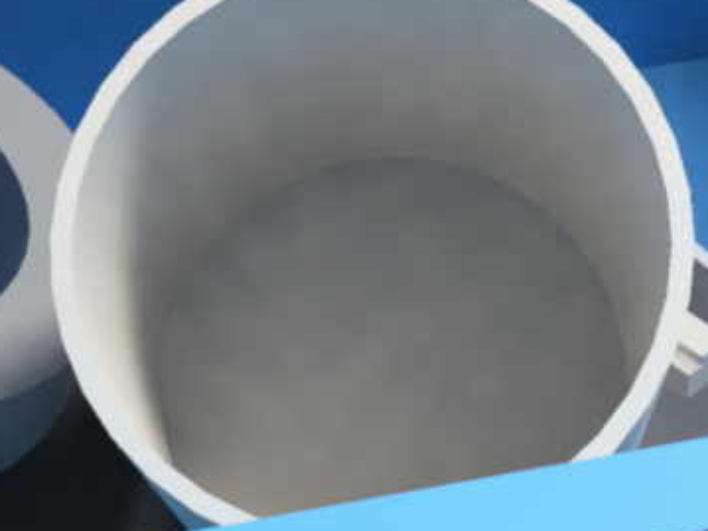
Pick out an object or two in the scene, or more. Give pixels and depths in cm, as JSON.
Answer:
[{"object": "mug", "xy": [369, 235], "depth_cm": 41.1}]

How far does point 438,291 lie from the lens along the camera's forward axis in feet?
1.336

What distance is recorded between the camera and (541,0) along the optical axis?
0.323 metres

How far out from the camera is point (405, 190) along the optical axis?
1.353ft

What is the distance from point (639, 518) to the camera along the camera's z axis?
0.233 meters

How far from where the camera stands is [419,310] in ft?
1.334

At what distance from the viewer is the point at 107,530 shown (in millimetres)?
412

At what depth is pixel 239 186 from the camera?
40.1cm
